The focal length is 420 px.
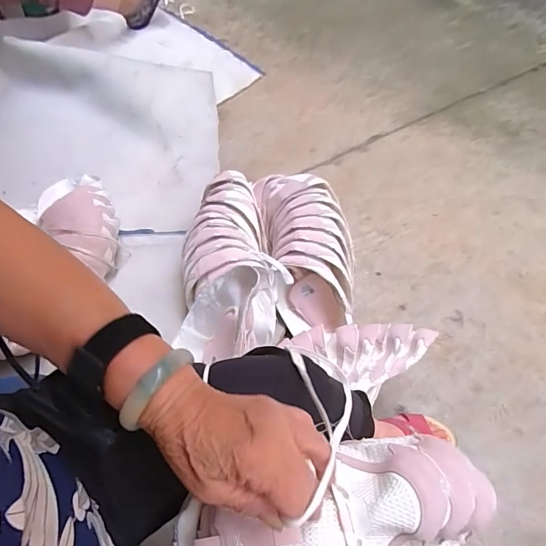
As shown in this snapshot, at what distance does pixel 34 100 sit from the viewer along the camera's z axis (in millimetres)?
1258

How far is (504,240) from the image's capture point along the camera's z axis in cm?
96.4

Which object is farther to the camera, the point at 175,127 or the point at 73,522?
the point at 175,127

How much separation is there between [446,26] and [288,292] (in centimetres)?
115.8

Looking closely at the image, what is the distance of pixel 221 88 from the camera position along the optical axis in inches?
52.96

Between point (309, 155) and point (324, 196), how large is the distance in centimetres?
32.1

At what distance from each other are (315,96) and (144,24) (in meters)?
0.65

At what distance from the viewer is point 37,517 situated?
0.832 feet

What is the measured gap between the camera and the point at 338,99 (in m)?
1.28

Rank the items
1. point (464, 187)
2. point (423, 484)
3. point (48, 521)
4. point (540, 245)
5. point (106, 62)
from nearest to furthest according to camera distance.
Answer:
point (48, 521) → point (423, 484) → point (540, 245) → point (464, 187) → point (106, 62)

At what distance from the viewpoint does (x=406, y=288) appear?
2.968ft

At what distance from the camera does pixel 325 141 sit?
3.835ft

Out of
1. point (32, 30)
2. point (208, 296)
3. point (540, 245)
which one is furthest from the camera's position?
point (32, 30)

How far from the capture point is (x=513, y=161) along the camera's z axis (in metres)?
1.12

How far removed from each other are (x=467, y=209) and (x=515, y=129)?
0.34 metres

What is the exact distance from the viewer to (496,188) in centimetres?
106.5

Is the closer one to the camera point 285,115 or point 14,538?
point 14,538

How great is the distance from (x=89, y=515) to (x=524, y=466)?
715 millimetres

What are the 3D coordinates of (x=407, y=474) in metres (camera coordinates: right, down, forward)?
(0.106, 0.159, 0.305)

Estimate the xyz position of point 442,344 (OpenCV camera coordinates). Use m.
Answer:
(0.340, 0.151, 0.830)

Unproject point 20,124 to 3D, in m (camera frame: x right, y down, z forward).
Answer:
(-0.714, -0.402, 1.251)

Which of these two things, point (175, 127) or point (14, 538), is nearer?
point (14, 538)

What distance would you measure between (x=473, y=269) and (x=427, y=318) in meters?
0.16
